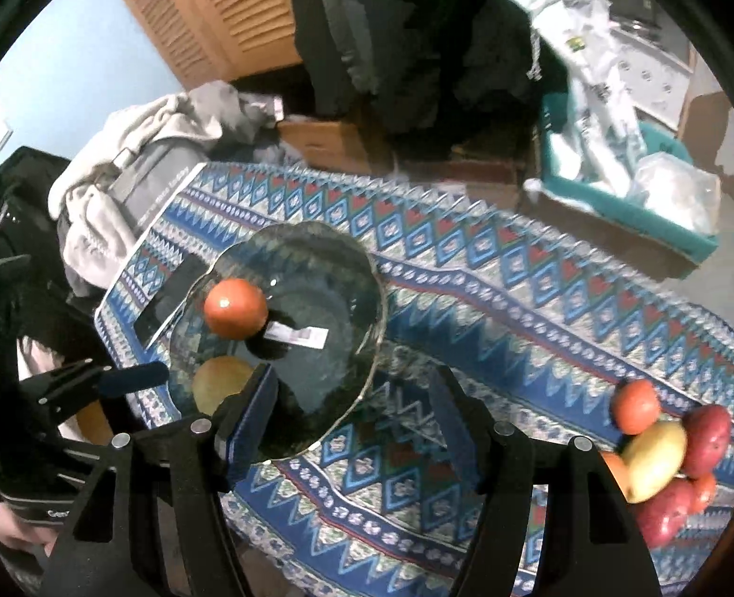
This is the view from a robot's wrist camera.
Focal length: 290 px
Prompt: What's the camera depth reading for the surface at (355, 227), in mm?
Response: Maybe 323 millimeters.

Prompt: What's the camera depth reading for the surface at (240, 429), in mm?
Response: Maybe 74 millimeters.

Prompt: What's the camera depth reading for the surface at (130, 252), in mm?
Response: Maybe 421 millimeters.

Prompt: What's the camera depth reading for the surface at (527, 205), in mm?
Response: Maybe 393 millimeters.

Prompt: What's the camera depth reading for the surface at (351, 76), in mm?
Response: Maybe 443 millimeters.

